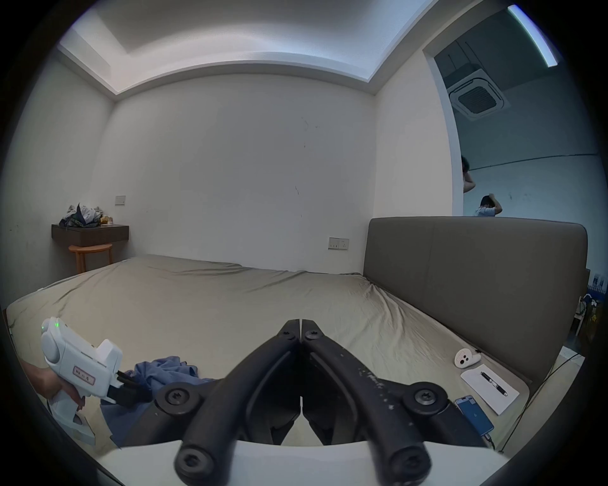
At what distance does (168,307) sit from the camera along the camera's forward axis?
0.576 m

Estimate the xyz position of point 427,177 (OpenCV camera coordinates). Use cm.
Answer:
(73.5, -39.5, 86.6)

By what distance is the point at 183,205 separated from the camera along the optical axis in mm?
1273

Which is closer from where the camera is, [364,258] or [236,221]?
[236,221]

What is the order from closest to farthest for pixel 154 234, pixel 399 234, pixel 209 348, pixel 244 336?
pixel 209 348, pixel 244 336, pixel 399 234, pixel 154 234

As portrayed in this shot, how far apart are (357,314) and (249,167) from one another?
1.296m

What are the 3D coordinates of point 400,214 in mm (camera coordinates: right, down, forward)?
(669, -200, 1131)

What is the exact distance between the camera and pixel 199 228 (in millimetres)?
1317

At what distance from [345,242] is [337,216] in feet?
0.761

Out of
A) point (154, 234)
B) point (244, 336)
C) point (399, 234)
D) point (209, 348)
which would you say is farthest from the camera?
point (154, 234)

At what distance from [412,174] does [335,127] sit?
0.830 meters

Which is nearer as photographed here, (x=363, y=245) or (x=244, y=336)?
(x=244, y=336)

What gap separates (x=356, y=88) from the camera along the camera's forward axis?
52.95 inches

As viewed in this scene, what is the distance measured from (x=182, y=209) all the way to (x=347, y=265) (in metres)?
1.509

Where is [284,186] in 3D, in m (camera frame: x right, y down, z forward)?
(-0.157, -0.460, 1.386)

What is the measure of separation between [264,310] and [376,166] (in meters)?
1.488

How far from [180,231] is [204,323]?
3.588 ft

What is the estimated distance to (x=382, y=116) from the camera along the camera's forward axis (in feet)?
4.313

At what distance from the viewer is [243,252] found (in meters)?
1.391

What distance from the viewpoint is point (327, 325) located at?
0.665 metres

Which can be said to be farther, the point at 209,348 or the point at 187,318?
the point at 187,318

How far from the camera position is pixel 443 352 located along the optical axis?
17.28 inches

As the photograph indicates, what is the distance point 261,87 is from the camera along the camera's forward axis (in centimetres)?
124.5
